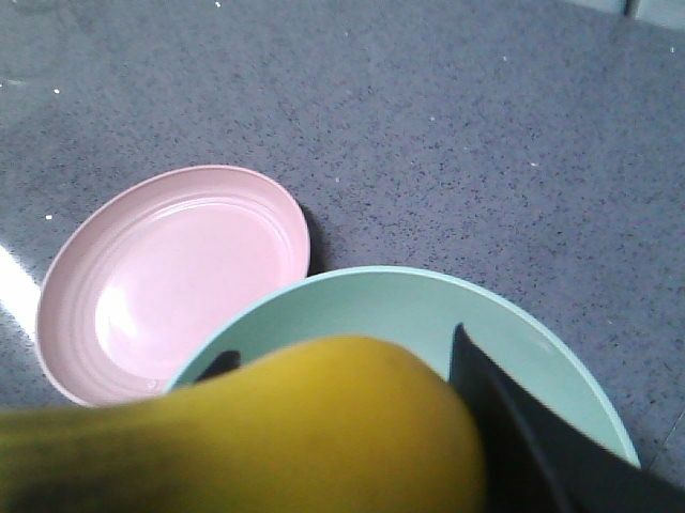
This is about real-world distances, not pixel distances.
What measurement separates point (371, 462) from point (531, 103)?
418 millimetres

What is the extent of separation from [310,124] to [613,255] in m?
0.264

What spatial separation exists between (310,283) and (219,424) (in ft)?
0.586

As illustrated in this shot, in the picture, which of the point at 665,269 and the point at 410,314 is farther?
the point at 665,269

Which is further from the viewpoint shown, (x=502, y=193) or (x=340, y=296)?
(x=502, y=193)

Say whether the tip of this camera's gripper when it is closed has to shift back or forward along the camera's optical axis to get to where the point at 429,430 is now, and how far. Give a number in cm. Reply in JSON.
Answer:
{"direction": "back", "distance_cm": 3.6}

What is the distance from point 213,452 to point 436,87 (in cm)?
44.2

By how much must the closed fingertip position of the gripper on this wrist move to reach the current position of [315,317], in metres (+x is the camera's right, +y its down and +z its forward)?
(-0.015, 0.005, 0.150)

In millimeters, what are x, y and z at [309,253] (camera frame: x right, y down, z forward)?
(-21, 7, 384)

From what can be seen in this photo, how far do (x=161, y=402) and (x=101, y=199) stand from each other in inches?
16.90

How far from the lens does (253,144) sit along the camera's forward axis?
1.530 feet

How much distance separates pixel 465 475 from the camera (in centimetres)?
6.8

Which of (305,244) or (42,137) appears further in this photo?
(42,137)

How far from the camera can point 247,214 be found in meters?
0.407

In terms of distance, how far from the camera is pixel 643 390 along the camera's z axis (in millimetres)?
291

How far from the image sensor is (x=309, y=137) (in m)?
0.458

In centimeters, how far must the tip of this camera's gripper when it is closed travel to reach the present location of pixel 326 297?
14.4

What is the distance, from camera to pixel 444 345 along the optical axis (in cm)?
26.7

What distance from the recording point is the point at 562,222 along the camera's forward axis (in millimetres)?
363

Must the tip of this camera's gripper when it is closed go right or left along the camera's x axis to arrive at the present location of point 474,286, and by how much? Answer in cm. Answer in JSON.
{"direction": "right", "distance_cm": 5.7}

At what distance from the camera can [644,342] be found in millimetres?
306

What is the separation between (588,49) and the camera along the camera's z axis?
45.9 cm

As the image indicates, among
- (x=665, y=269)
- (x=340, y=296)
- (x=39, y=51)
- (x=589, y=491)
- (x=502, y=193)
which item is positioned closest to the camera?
(x=589, y=491)

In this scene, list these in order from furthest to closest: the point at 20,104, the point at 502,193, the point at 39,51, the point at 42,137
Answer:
1. the point at 39,51
2. the point at 20,104
3. the point at 42,137
4. the point at 502,193

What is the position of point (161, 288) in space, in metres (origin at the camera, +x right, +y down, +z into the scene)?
(-0.131, 0.032, 0.389)

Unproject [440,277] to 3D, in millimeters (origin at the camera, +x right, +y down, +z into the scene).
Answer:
(46, 15, 241)

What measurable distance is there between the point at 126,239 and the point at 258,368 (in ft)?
1.170
